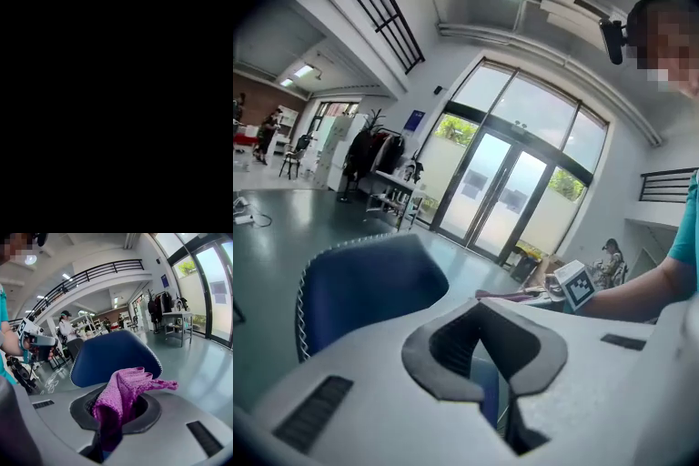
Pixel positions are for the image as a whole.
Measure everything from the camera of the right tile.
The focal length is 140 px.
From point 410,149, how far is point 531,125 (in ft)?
8.398

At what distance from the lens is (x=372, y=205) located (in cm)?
237.4

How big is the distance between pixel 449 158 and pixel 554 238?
9.293ft

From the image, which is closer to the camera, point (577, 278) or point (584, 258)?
point (577, 278)

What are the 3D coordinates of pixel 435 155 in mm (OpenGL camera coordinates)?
(-673, 1648, -2716)

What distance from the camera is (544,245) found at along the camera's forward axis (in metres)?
2.704

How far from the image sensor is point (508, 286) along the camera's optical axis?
221.9cm

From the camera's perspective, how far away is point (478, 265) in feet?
8.181

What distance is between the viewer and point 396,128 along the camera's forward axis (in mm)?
2325

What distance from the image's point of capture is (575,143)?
2.216 meters

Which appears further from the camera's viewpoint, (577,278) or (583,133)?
(583,133)

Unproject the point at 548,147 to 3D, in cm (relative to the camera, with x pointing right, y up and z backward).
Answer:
(169.1, 180.5, -229.9)

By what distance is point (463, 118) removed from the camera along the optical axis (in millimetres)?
2447

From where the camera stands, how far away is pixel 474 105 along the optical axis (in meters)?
2.393

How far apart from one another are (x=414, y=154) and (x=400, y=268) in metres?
2.738

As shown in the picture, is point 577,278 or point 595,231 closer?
point 577,278

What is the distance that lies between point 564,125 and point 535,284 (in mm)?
3507
